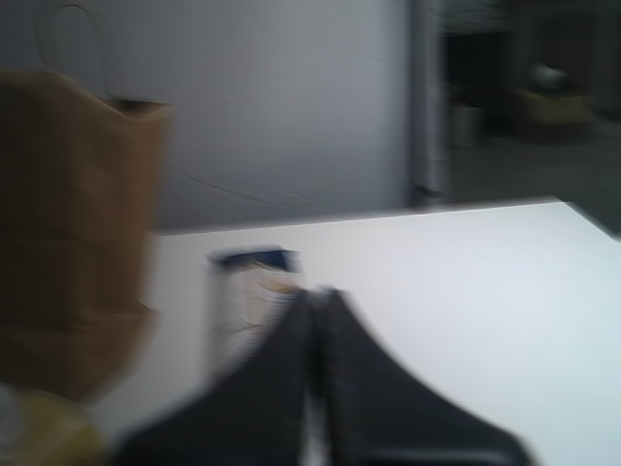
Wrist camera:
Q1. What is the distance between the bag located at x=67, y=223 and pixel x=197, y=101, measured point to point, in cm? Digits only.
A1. 61.7

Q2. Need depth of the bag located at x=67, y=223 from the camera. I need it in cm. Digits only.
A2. 37.9

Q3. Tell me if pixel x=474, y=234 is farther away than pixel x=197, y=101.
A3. nope

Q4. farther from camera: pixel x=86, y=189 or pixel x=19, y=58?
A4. pixel x=19, y=58

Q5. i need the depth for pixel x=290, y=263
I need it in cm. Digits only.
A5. 61.6

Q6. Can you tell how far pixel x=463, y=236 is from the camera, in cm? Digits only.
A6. 67.6

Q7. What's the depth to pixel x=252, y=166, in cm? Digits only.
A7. 101.0

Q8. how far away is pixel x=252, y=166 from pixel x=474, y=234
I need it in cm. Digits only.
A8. 50.1

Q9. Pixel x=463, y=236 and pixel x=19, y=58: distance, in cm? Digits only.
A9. 83.6

